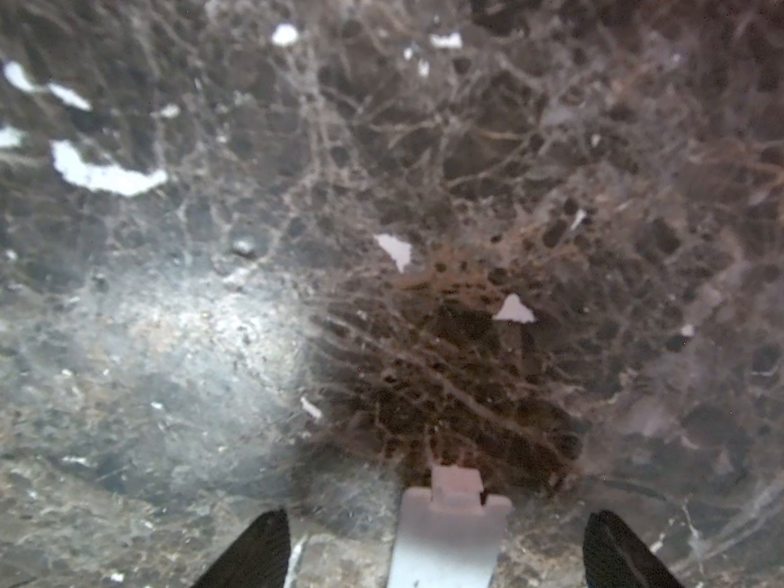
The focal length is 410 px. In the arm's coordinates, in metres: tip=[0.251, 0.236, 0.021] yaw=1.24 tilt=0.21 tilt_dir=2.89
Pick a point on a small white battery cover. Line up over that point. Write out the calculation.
Small white battery cover: pixel (442, 561)
Going straight down, the gripper lands at: (429, 534)
Error right in the picture ≈ 0.003 m
Error up in the picture ≈ -0.009 m
Picture right, in the arm's axes = (cos(yaw), sin(yaw)) = (cos(1.24), sin(1.24)) = (0.325, 0.946)
Picture up, in the arm's axes = (-sin(yaw), cos(yaw)) = (-0.946, 0.325)
Move = error right × picture right + error up × picture up = 0.003 × (0.325, 0.946) + (-0.009) × (-0.946, 0.325) = (0.009, 0.000) m
Target = tip + move = (0.251, 0.236) + (0.009, 0.000) = (0.260, 0.236) m
Distance to move = √(0.009² + 0.000²) = 0.009 m
Lined up before moving (within 0.02 m)? 0.009 < 0.02, so yes
